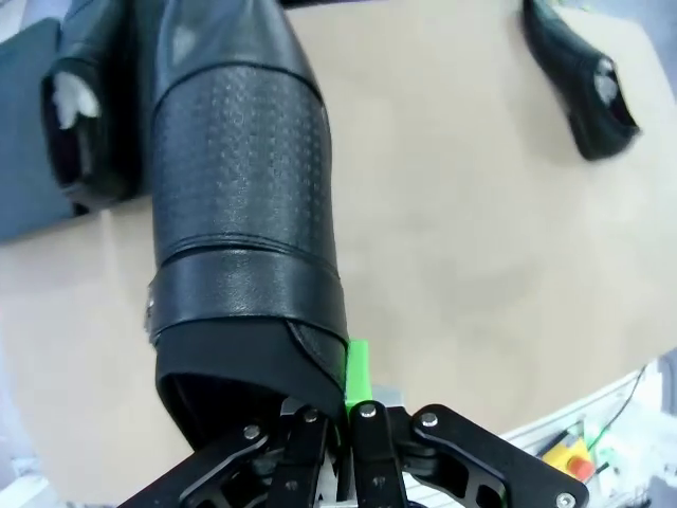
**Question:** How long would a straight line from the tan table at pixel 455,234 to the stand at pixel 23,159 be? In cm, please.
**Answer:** Straight line: 52.1 cm.

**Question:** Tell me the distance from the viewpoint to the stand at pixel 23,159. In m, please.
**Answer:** It's 0.321 m away.

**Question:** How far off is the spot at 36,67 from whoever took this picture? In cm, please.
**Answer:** That's 29.6 cm.

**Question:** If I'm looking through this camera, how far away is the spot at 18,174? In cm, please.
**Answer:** It's about 32.4 cm away.

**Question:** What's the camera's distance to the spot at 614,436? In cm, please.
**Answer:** 54.9 cm, roughly.

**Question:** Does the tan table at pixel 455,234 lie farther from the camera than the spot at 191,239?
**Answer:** yes

